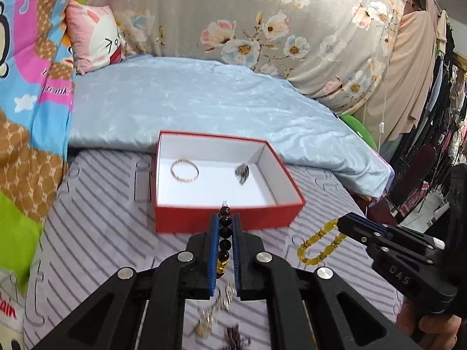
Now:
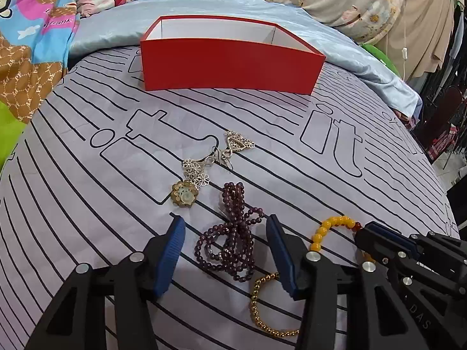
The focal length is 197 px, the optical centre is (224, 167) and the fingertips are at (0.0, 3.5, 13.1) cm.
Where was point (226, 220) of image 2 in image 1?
[229, 343]
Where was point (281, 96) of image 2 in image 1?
[264, 236]
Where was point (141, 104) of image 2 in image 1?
[155, 252]
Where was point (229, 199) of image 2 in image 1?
[231, 334]
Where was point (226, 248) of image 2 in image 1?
out of view
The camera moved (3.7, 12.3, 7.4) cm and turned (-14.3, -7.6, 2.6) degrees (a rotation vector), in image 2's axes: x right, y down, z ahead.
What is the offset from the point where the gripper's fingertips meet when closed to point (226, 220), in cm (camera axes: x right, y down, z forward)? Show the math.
Same point in image 1: (229, 343)
Lens distortion: too large to triangulate
Estimated depth ≈ 13.2 cm
Right of the camera = (x − centre x) × depth / focal length = (226 − 224) × 13.2 / 197 = 0.1 cm
Down from the camera = (y − centre y) × depth / focal length = (220 − 167) × 13.2 / 197 = 3.6 cm
From the fingertips = (right, down, depth) − fingertips = (0.1, 3.6, 13.2) − (0.0, 3.5, 13.1) = (0.1, 0.1, 0.1) cm
Between the fingers? yes
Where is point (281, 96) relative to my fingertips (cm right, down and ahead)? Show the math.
Same point in image 1: (264, 236)
Lens distortion: too large to triangulate
Estimated depth ≈ 23.6 cm
Right of the camera ≈ 7.4 cm
Down from the camera ≈ -9.2 cm
From the fingertips = (right, down, depth) − fingertips = (7.4, -9.2, 23.6) − (0.0, 3.5, 13.1) = (7.4, -12.7, 10.5) cm
Between the fingers? no
